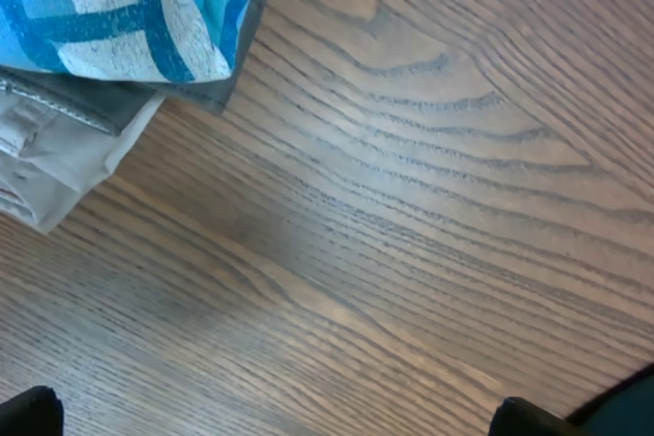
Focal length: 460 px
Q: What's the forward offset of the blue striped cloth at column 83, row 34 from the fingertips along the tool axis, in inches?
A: 2.2 inches
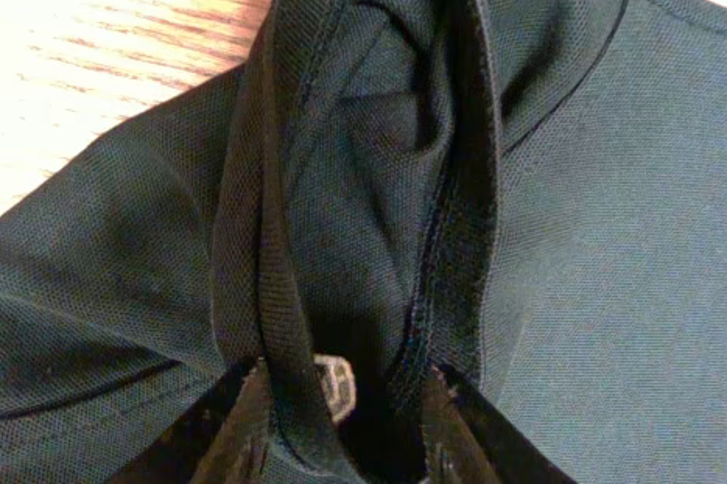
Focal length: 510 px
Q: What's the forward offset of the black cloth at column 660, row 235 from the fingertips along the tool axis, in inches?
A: 1.8 inches
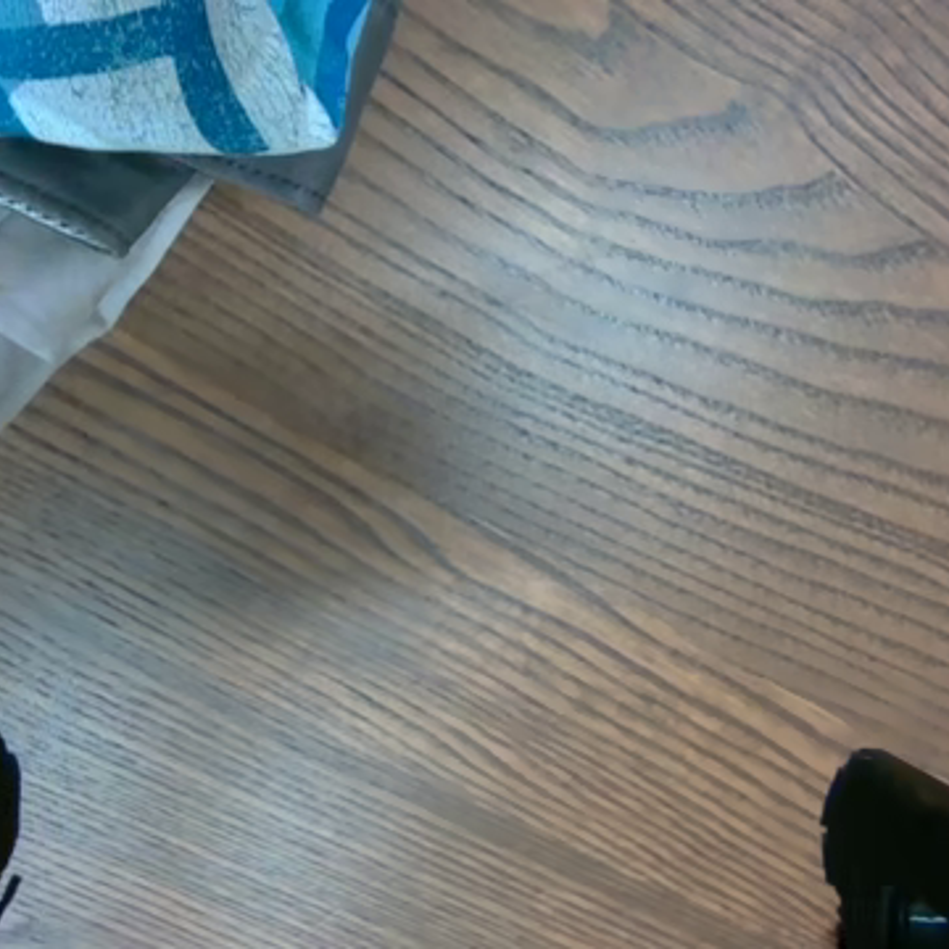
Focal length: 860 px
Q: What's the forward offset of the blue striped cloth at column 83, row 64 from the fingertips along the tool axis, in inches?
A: 2.2 inches
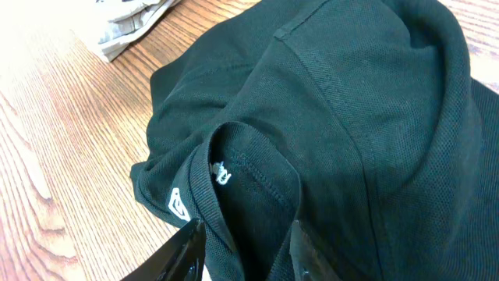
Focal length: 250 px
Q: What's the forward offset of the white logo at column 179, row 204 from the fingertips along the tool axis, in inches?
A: 1.3 inches
